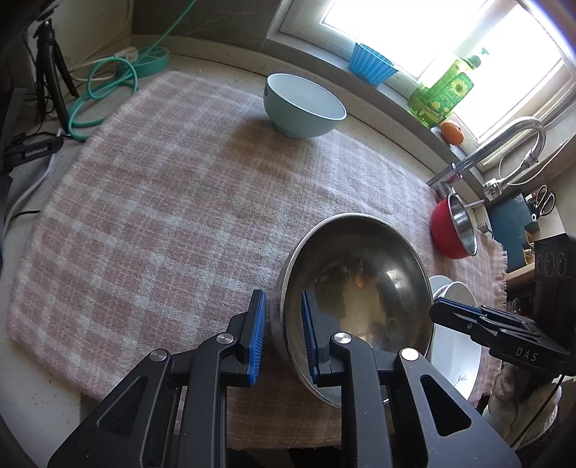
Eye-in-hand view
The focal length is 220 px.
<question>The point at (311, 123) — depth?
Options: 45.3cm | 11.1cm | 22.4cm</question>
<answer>22.4cm</answer>
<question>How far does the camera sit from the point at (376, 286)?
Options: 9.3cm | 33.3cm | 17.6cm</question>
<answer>17.6cm</answer>
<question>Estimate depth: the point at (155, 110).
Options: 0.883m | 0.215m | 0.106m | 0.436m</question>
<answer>0.215m</answer>
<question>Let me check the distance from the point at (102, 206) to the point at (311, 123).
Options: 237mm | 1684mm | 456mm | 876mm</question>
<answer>237mm</answer>
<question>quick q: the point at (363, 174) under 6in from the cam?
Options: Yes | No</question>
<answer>No</answer>
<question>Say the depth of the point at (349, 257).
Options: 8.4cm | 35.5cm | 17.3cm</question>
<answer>17.3cm</answer>
